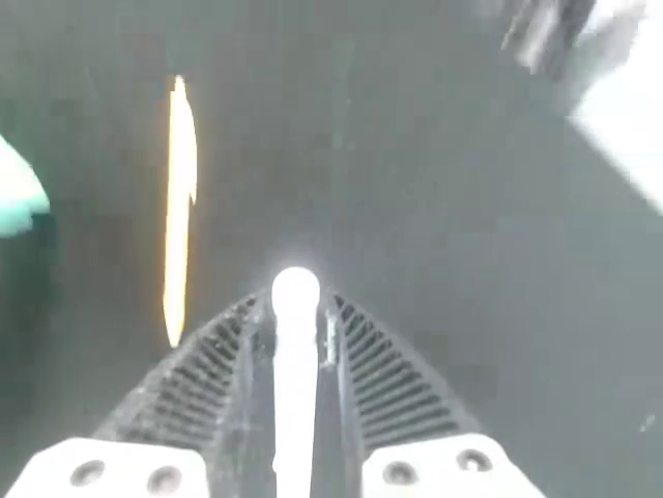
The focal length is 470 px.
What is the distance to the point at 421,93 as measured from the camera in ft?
1.284

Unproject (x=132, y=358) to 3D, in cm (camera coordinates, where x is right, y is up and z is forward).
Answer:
(-11.3, -6.8, 27.6)

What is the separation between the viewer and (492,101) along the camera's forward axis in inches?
16.42

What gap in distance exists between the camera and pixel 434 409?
90 mm

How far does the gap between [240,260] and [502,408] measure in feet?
0.740

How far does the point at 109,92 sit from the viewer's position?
0.303m

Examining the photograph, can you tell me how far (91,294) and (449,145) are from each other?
0.287 meters

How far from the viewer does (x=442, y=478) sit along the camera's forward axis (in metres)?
0.073

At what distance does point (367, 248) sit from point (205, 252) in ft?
0.381

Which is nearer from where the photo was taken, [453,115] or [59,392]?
[59,392]

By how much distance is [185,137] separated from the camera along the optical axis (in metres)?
0.312

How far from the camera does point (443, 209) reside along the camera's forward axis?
0.376 meters

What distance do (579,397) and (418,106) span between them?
0.887 feet

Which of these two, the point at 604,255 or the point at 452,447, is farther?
the point at 604,255

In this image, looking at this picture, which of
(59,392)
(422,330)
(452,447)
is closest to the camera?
(452,447)

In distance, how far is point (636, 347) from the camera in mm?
418

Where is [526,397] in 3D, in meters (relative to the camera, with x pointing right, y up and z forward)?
(0.155, -0.120, 0.365)

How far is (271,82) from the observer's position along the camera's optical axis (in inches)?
13.60

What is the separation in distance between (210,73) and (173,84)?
28mm

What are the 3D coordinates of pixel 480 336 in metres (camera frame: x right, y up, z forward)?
(0.119, -0.073, 0.364)

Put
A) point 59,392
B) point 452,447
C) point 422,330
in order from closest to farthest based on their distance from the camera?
1. point 452,447
2. point 59,392
3. point 422,330

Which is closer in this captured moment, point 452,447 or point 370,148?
point 452,447

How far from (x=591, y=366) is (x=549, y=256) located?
0.097 m
